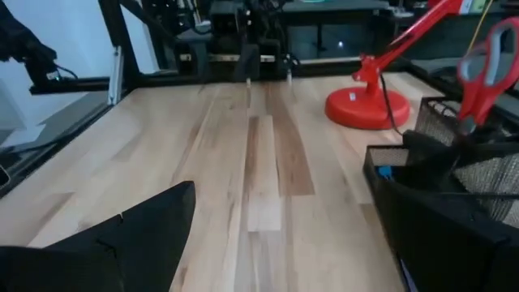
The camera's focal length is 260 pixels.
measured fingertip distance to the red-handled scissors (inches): 10.3
